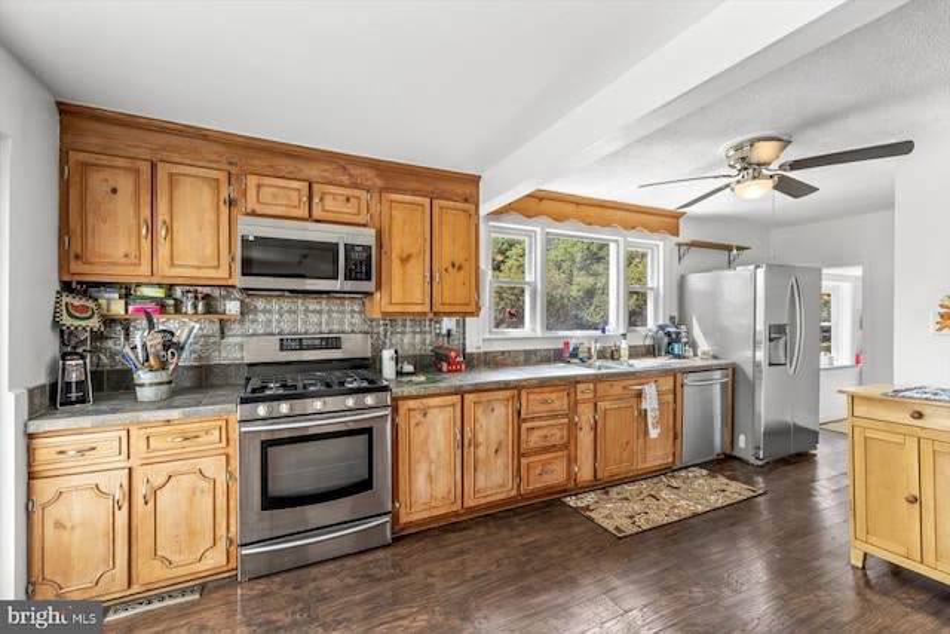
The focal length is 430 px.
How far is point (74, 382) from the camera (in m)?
2.10
